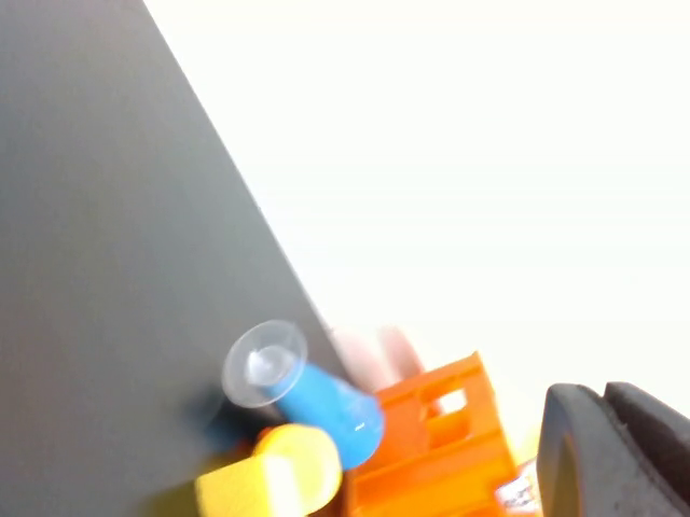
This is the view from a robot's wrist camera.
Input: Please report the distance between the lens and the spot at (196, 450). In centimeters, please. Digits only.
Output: 31.7
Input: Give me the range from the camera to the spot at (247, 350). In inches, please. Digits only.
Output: 15.0
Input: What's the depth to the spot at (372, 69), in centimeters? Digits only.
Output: 55.0
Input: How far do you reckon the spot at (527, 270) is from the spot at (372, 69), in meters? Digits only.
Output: 0.236
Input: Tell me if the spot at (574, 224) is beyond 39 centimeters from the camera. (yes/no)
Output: yes
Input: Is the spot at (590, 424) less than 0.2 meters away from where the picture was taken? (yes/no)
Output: yes
